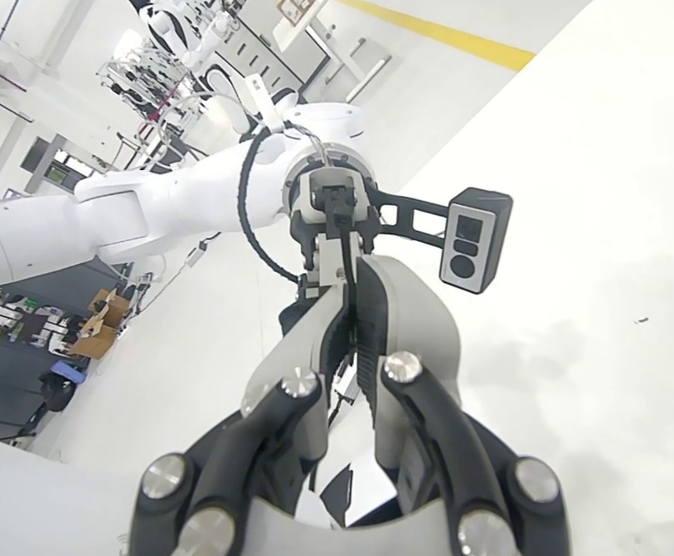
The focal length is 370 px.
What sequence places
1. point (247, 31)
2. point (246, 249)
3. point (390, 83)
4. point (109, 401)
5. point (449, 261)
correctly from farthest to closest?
point (109, 401) > point (247, 31) > point (246, 249) > point (390, 83) > point (449, 261)

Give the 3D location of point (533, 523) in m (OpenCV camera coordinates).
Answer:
(0.034, 0.042, 0.062)

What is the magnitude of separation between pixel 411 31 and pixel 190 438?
10.016ft

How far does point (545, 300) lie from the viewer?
17.42 inches

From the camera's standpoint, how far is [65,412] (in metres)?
4.540

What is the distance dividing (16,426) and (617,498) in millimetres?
5801

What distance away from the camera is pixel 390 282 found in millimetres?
106

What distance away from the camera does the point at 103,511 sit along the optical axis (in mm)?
312

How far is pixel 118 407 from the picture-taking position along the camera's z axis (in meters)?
3.377

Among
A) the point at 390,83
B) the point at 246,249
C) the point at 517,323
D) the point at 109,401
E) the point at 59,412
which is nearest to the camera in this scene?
the point at 517,323

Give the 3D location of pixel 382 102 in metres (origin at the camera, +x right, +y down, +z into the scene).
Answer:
(0.313, -1.168, 2.441)

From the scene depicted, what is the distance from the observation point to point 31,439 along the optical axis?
4514 millimetres

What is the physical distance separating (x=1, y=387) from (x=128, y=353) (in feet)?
5.284

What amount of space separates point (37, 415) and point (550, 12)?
19.655 ft

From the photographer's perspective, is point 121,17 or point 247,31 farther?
point 121,17

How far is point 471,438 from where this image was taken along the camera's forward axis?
0.070 metres

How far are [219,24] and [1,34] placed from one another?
215.93 inches

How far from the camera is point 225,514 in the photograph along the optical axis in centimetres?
6.1

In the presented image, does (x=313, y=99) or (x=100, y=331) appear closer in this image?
(x=313, y=99)

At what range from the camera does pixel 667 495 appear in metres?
0.301

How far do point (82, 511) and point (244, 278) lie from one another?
8.085 ft

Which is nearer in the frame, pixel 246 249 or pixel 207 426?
pixel 207 426

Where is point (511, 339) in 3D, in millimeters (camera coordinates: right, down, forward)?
(221, 77, 452)
